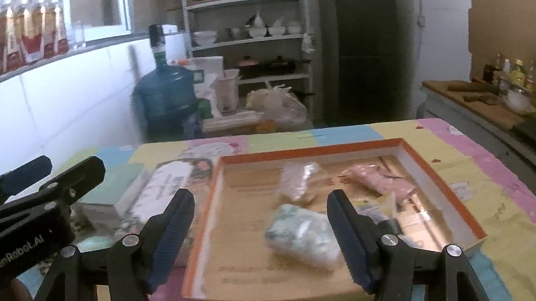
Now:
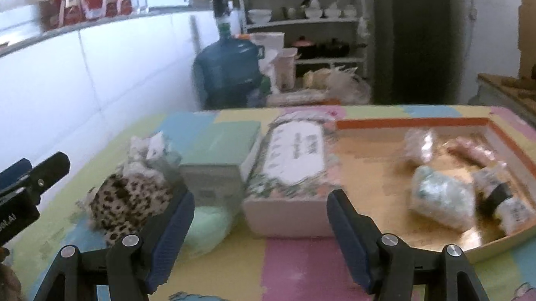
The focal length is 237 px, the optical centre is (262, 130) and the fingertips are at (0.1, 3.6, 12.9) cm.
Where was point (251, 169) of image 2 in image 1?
[128, 206]
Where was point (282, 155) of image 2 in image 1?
[149, 195]
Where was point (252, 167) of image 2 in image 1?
[130, 204]
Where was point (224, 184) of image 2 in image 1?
[109, 218]
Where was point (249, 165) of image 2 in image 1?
[127, 203]
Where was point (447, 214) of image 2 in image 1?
[302, 255]
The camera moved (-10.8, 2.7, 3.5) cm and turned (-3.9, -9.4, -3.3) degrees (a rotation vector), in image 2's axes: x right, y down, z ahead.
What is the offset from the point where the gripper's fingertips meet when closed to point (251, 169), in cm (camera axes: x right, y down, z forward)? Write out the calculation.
Match in image 1: (128, 206)
Lens distortion: too large to triangulate
Depth ≈ 22.5 cm
Right of the camera = (x - centre x) × depth / focal length = (251 - 262) × 22.5 / 237 = -1.0 cm
Down from the camera = (y - centre y) × depth / focal length = (169 - 130) × 22.5 / 237 = 3.7 cm
Offset = (right, down, depth) - fingertips = (-1.0, 3.7, 22.5) - (0.1, 3.6, 12.9) = (-1.1, 0.1, 9.6) cm
Between the fingers? no
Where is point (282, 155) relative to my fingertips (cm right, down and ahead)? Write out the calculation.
Match in image 1: (149, 195)
Lens distortion: too large to triangulate
Depth ≈ 22.3 cm
Right of the camera = (x - centre x) × depth / focal length = (282 - 262) × 22.3 / 237 = 1.9 cm
Down from the camera = (y - centre y) × depth / focal length = (155 - 130) × 22.3 / 237 = 2.4 cm
Offset = (right, down, depth) - fingertips = (1.9, 2.4, 22.3) - (0.1, 3.6, 12.9) = (1.8, -1.2, 9.4) cm
Between the fingers? no
